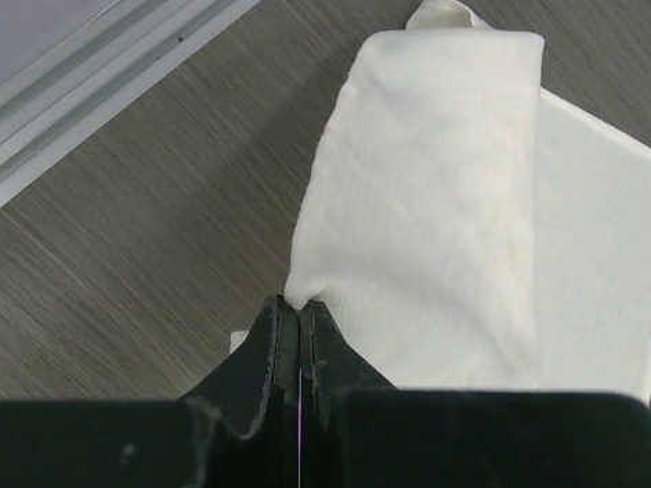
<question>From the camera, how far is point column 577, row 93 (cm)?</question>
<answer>43.8</answer>
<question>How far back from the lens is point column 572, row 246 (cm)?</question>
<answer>41.8</answer>
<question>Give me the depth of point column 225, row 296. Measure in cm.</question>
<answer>33.5</answer>
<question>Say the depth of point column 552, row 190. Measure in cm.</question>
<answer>41.8</answer>
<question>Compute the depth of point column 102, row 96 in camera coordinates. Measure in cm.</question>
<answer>33.1</answer>
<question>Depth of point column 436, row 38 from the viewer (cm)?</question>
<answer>34.7</answer>
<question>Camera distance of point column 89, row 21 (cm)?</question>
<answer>34.1</answer>
